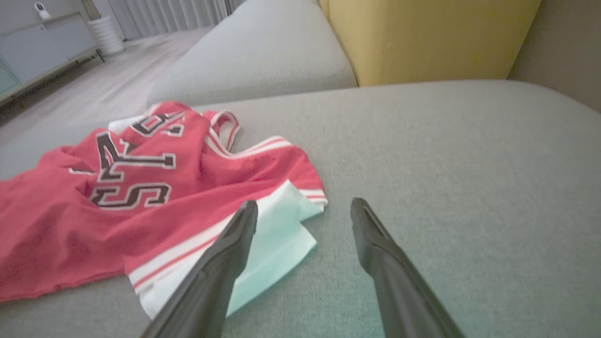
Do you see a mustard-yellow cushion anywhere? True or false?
true
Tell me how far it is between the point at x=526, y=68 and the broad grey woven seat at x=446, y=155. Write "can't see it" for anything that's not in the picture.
That's roughly 43.8 centimetres.
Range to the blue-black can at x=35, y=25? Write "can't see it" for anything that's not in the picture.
can't see it
